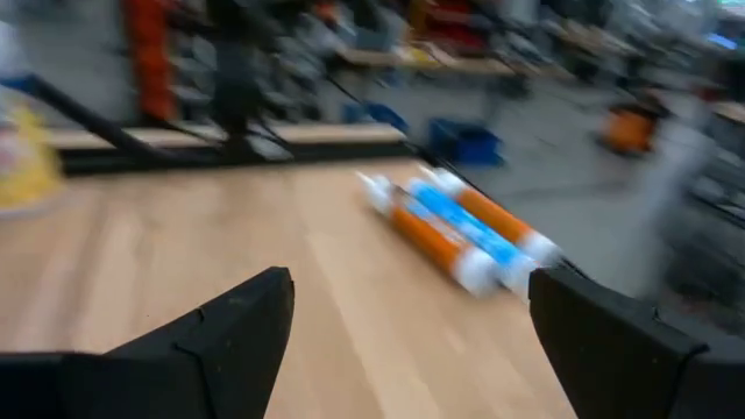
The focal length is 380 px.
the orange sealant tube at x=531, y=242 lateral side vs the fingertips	right
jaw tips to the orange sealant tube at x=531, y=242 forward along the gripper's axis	0.344 metres
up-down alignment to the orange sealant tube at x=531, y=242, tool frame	down by 0.151 metres
